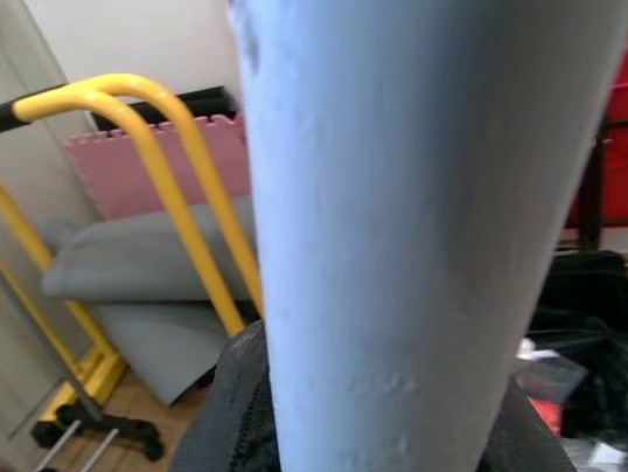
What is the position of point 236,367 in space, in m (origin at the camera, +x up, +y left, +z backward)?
(-0.019, 0.012, -0.070)

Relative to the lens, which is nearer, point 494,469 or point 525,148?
point 525,148

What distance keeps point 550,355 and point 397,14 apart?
0.735m

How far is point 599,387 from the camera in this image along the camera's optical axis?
0.660 meters

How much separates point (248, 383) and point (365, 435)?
18 millimetres

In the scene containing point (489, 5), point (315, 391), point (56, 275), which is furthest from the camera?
point (56, 275)

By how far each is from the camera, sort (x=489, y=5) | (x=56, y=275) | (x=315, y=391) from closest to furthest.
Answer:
(x=489, y=5) < (x=315, y=391) < (x=56, y=275)

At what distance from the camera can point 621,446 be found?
0.610m

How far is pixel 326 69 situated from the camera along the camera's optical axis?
0.137ft

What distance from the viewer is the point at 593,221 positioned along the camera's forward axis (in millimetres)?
875

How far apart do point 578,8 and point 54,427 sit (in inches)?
50.69

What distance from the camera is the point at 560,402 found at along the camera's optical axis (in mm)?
683

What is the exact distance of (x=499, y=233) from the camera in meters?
0.047

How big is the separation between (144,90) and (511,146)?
0.800 metres

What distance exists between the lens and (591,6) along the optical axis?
4.1 cm

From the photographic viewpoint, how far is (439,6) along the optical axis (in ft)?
0.125

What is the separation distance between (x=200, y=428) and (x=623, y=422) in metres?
0.727

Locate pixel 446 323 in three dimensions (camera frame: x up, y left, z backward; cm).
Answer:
(-0.9, -1.4, -5.1)

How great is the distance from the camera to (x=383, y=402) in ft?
0.185

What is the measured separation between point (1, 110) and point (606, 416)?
1.042 meters

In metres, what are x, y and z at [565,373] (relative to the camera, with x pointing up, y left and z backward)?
(-0.192, -0.352, -0.671)

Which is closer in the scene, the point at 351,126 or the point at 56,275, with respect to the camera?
the point at 351,126

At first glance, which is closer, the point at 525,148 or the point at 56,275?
the point at 525,148
